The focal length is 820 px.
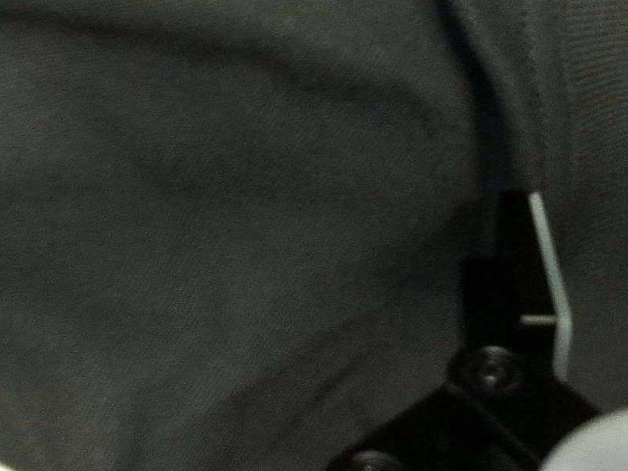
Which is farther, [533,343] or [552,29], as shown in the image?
[552,29]

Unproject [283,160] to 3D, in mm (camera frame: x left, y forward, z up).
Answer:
(5, 147, 13)

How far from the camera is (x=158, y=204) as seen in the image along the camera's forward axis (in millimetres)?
151

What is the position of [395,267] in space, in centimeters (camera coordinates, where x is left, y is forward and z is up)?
(-1.6, 15.9, -0.6)

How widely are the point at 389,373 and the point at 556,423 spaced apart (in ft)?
0.262

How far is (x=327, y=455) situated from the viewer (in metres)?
0.181

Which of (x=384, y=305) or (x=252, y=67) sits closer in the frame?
(x=252, y=67)

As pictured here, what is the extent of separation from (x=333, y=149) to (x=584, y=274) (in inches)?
2.24

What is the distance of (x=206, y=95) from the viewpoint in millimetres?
140

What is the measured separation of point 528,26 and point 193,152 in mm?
62

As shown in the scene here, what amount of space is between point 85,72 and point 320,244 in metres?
0.051

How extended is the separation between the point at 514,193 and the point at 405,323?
0.043m

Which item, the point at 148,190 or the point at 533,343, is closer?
the point at 533,343

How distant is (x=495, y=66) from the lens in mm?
134

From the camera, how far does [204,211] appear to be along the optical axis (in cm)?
15.3

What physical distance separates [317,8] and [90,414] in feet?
0.300

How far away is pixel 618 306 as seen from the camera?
0.166 metres

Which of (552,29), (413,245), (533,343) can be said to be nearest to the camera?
(533,343)

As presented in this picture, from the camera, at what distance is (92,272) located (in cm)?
15.7

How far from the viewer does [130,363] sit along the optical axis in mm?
165

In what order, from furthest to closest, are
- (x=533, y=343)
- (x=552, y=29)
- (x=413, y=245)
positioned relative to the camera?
1. (x=413, y=245)
2. (x=552, y=29)
3. (x=533, y=343)

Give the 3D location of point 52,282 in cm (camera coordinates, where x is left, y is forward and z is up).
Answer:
(4.7, 15.7, -0.8)

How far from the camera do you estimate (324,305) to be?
163 millimetres
